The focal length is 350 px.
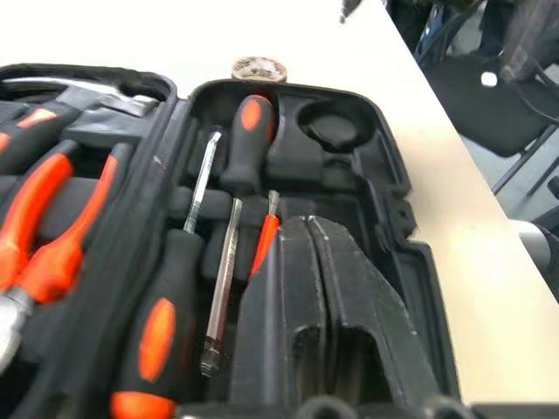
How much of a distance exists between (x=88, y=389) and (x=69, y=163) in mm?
134

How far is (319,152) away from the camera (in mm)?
223

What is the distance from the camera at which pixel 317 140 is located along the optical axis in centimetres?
24.2

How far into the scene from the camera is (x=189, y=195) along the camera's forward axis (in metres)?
0.192

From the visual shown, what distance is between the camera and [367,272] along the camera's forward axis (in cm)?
6.7

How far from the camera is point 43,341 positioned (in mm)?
135

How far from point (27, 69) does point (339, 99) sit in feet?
0.760

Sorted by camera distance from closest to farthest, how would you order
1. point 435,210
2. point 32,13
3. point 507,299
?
point 507,299
point 435,210
point 32,13

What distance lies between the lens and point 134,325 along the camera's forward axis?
0.141m

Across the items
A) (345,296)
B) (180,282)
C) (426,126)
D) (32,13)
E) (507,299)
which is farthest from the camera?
(32,13)

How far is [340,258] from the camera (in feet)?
0.228

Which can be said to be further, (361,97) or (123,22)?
(123,22)

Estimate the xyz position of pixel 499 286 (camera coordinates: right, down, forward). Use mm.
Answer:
(126, 43, 194)

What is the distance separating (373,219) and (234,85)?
5.93 inches

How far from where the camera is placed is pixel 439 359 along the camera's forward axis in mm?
137

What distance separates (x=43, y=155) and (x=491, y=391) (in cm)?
27.0

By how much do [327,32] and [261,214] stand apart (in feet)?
1.027

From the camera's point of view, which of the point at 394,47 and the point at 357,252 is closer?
the point at 357,252

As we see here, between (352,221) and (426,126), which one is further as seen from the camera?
(426,126)

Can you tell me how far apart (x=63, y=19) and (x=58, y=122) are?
0.250m

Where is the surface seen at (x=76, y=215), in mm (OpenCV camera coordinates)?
(-105, 2, 179)

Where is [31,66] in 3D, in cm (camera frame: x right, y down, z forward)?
(-18.2, -10.7, 25.2)

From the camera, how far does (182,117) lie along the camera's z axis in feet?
0.746
